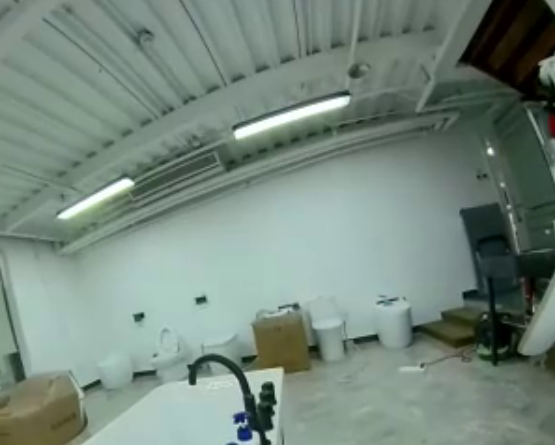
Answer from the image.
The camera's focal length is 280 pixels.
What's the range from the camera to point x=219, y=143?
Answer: 3.36 m
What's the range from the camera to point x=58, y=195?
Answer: 2.72 m
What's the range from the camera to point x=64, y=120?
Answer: 2.16 m
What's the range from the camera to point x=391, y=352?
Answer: 3.14 m
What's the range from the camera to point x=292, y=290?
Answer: 3.91 m
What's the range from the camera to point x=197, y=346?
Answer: 3.75 m
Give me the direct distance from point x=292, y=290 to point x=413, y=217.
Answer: 1.92 m
